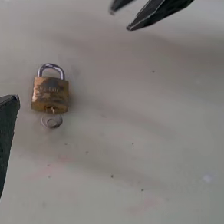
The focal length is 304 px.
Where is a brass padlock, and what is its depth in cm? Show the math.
Pixel: (52, 91)
Endpoints: (33, 88), (69, 88)
Size in the image = 69 - 33 = 36 px
Actual size ≈ 2.3 cm
Distance from the camera = focal length × actual size / size in the image = 304 × 2.3 / 36 = 19.4 cm
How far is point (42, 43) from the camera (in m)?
0.24
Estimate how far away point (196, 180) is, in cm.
17.7
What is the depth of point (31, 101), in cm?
19.0
